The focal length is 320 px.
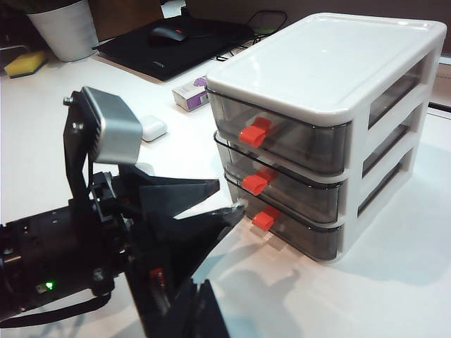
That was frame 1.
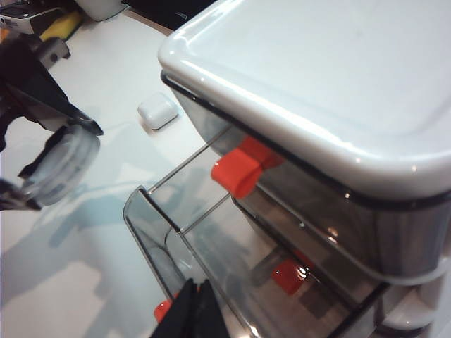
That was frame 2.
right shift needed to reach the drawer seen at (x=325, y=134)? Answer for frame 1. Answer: yes
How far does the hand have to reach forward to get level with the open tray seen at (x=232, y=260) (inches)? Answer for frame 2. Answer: 4.3
